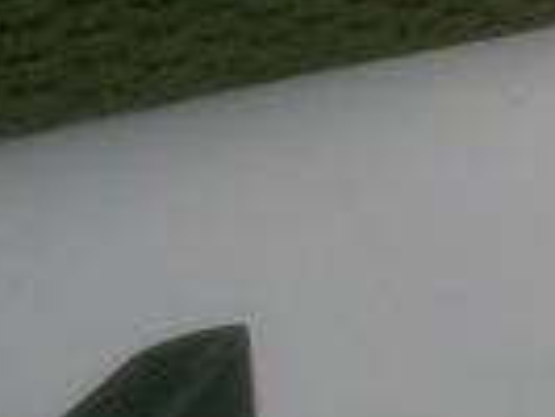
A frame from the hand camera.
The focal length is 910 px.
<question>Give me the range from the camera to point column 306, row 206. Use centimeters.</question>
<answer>About 35.4 cm.</answer>
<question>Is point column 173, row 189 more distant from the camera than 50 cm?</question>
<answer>No.</answer>
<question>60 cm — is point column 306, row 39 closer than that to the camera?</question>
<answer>Yes.</answer>
